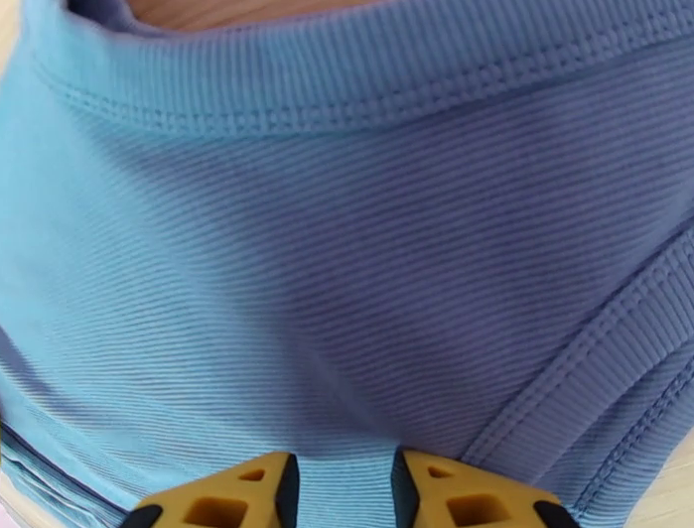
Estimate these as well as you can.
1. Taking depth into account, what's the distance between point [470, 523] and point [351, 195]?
About 2.8 in
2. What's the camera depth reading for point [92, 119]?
About 3.3 in
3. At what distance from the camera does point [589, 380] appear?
About 2.7 in
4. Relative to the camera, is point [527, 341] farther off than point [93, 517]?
No
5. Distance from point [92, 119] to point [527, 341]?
About 4.3 in
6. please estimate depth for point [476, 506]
About 2.7 in
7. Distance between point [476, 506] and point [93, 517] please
About 9.0 in
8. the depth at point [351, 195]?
About 2.9 in
